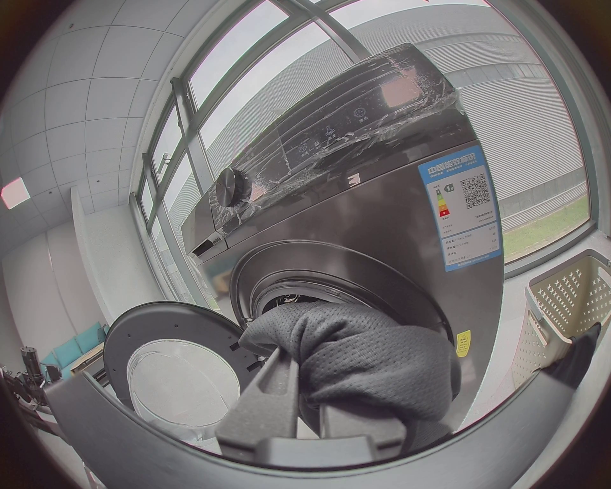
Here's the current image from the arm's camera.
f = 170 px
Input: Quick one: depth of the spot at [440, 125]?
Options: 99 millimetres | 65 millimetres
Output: 99 millimetres
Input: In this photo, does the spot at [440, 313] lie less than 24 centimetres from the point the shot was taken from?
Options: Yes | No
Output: Yes
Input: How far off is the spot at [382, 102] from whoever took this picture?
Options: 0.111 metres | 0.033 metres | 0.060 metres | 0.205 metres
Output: 0.111 metres
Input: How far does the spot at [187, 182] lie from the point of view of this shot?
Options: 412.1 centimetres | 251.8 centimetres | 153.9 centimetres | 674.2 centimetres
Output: 153.9 centimetres
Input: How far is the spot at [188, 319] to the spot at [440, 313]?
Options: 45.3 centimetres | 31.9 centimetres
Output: 45.3 centimetres
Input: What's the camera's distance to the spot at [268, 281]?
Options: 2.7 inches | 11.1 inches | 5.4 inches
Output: 11.1 inches
